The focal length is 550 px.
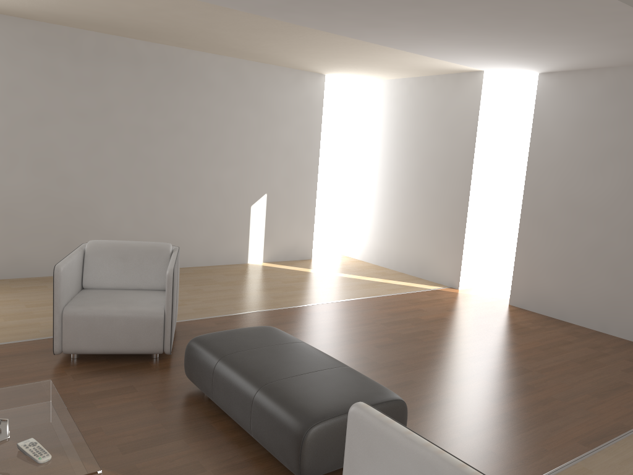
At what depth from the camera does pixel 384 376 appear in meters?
3.83

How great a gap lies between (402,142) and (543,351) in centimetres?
363

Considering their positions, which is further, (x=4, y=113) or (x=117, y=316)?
(x=4, y=113)

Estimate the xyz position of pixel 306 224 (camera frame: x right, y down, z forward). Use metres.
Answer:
(-0.14, -0.19, 7.77)

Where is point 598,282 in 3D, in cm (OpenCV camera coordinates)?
(274, 44, 533)

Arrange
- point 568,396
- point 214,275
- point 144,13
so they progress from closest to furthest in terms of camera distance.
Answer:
point 568,396
point 144,13
point 214,275

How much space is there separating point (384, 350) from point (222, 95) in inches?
154

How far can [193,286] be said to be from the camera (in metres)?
5.91

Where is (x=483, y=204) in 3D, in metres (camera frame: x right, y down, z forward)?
(2.03, -0.40, 6.69)

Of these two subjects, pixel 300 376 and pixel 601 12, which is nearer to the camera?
pixel 300 376

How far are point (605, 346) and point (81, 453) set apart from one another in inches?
175

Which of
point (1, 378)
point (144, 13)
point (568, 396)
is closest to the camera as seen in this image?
point (1, 378)

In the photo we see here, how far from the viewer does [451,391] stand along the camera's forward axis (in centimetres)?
366

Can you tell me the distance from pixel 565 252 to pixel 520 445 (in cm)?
310

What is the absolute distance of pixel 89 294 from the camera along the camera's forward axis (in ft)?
13.0

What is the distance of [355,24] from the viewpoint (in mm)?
4254

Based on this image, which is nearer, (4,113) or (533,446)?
(533,446)

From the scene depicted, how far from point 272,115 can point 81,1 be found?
2.99 meters

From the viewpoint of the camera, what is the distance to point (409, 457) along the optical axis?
166 centimetres

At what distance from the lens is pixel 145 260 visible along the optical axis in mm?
4226

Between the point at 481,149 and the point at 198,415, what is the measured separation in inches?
188

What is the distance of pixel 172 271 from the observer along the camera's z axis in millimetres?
3689

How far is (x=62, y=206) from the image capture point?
5825 mm
